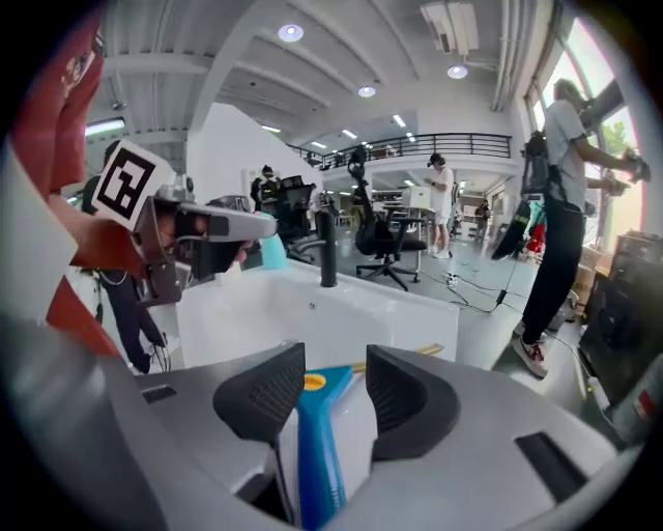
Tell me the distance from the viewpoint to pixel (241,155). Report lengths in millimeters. Close to 3060 mm.
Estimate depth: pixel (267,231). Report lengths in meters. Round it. I'd estimate 0.16 m.
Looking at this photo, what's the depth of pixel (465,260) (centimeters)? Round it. 224 cm from the camera.
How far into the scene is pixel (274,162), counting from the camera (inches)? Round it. It's 150 in away.
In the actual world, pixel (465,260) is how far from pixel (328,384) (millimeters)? 3095 mm or so.
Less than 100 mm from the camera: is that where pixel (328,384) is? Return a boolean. false
